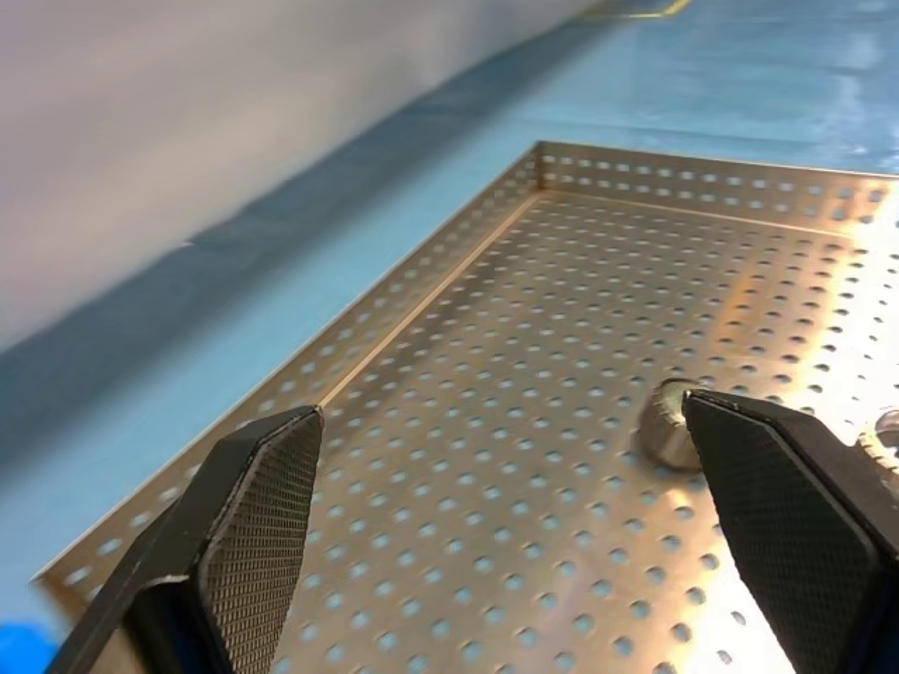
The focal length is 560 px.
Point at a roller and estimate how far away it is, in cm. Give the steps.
Location: (672, 420)
Edges: (667, 466), (668, 379)
Apparent size = sqrt((668 - 667)**2 + (466 - 379)**2) = 87 px
Actual size ~ 4.0 cm
Depth = focal length * actual size / apparent size = 560 * 4.0 / 87 = 25.7 cm
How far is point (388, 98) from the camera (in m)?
0.64
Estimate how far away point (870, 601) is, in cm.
6.0
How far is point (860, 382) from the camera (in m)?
0.26
